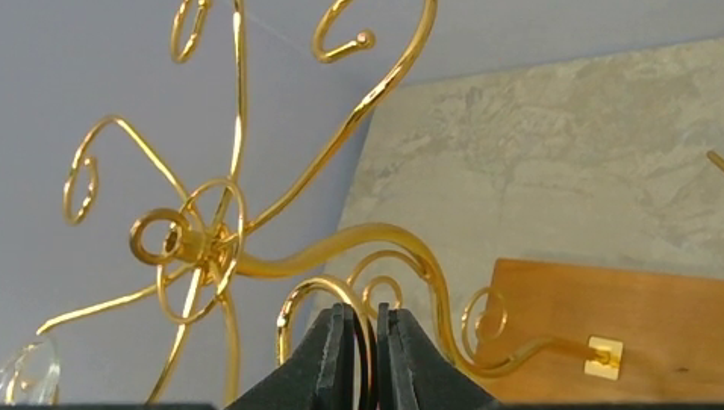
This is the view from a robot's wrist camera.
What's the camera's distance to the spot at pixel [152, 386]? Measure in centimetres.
~64.8 cm
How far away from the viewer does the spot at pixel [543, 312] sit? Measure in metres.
~0.483 m
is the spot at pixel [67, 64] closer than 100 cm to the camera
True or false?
true
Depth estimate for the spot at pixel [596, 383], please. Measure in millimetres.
~434 mm
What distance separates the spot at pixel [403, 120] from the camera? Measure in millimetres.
~724 mm
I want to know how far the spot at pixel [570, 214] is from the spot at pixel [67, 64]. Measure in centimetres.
~45.4 cm
